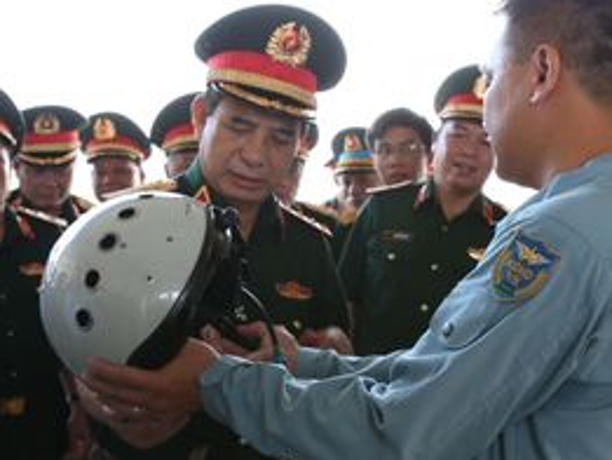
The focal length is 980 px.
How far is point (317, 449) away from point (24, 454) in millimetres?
1836

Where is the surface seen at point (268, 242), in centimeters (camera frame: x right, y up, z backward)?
(-8, -3, -210)

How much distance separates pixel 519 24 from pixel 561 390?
0.49 m

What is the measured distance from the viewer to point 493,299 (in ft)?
3.80

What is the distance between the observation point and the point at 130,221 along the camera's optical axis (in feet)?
4.85

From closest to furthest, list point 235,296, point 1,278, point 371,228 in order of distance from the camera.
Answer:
point 235,296 → point 1,278 → point 371,228

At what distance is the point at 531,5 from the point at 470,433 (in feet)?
1.90

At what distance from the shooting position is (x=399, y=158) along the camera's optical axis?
445cm

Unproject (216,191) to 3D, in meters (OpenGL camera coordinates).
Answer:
(-0.18, 0.07, -1.99)

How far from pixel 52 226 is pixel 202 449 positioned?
5.22 feet

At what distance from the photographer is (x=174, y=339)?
4.47 ft

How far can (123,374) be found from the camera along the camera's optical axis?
1.33m

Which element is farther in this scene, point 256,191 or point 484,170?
point 484,170

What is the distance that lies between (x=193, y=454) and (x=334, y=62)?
898mm

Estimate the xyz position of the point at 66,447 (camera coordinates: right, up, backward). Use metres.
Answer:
(-0.71, -0.65, -2.93)

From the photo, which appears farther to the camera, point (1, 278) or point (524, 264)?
point (1, 278)

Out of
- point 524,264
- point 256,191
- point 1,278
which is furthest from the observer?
point 1,278

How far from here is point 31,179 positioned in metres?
4.08

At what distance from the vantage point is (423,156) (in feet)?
14.8

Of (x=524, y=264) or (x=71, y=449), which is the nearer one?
(x=524, y=264)

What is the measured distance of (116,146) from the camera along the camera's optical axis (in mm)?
4663

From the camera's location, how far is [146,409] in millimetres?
1349

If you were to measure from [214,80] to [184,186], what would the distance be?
0.72ft
